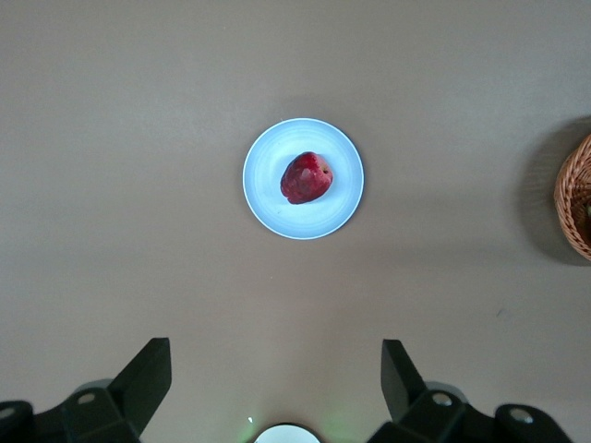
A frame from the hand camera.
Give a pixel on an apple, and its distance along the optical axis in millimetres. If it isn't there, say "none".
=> <307, 177>, 535 mm
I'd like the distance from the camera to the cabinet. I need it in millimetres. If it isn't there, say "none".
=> none
